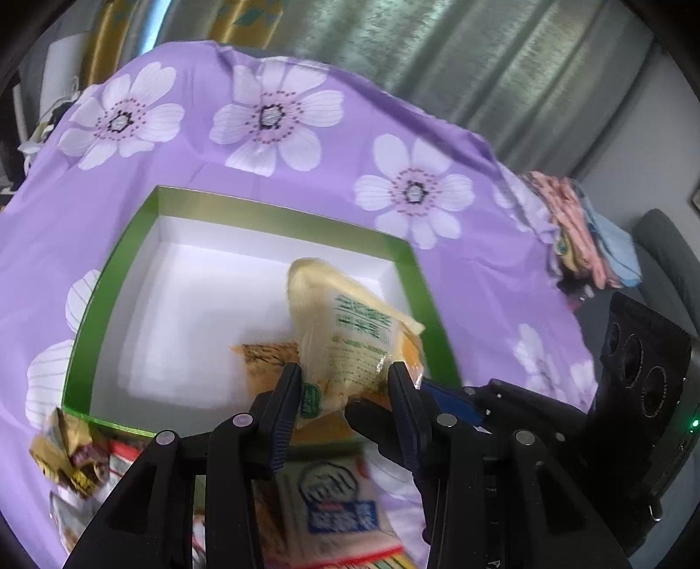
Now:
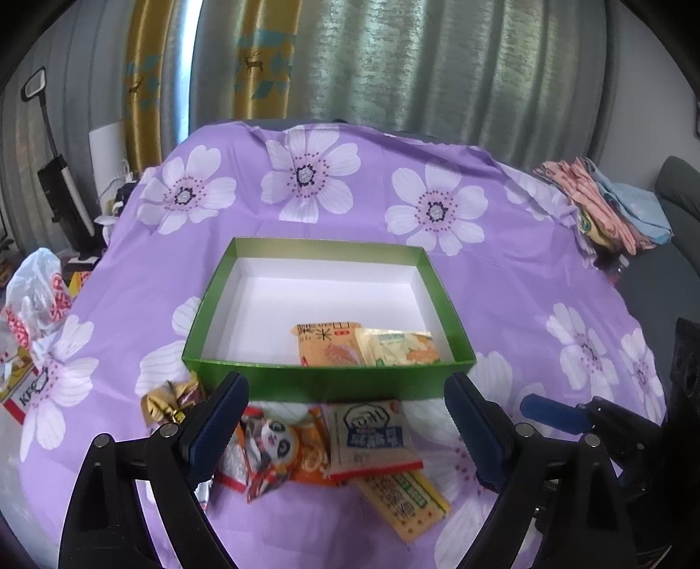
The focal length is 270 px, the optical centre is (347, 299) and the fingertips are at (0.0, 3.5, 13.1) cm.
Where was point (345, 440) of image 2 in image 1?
[305, 522]
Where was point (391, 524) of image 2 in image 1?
out of view
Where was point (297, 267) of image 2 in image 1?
[237, 237]
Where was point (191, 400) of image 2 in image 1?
[89, 458]
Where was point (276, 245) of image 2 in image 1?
[213, 203]
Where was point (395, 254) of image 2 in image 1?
[370, 241]
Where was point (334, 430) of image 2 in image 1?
[288, 504]
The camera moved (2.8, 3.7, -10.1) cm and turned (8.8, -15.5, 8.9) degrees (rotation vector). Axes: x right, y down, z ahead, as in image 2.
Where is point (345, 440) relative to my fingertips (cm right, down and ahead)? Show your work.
Match in image 1: (305, 522)
Lens distortion: too large to triangulate
Estimated depth ≈ 19.9 cm
Right of the camera ≈ -0.1 cm
Down from the camera ≈ 11.5 cm
Offset = (right, down, depth) − fingertips = (-0.1, 11.5, 19.9) − (0.0, 3.5, 13.1) = (-0.1, 8.0, 6.8) cm
Between the fingers? no
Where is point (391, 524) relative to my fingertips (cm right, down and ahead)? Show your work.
Match in image 1: out of view, so can't triangulate
Estimated depth ≈ 15.4 cm
Right of the camera ≈ 3.5 cm
Down from the camera ≈ 17.5 cm
Offset = (right, down, depth) − fingertips = (3.5, 17.5, 15.4) − (0.0, 3.5, 13.1) = (3.5, 14.0, 2.3) cm
Between the fingers? no
